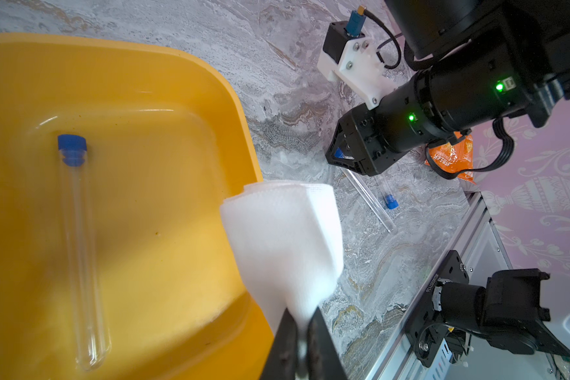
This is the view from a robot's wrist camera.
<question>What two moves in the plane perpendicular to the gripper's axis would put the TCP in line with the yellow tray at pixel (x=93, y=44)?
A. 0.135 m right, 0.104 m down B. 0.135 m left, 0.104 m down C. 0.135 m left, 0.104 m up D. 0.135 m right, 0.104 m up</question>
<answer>C.</answer>
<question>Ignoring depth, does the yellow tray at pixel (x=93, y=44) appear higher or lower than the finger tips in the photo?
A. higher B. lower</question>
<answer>A.</answer>
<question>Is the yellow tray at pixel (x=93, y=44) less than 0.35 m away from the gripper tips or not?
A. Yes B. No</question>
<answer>A.</answer>
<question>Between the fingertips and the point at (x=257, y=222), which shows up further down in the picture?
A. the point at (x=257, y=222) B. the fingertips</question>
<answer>B.</answer>
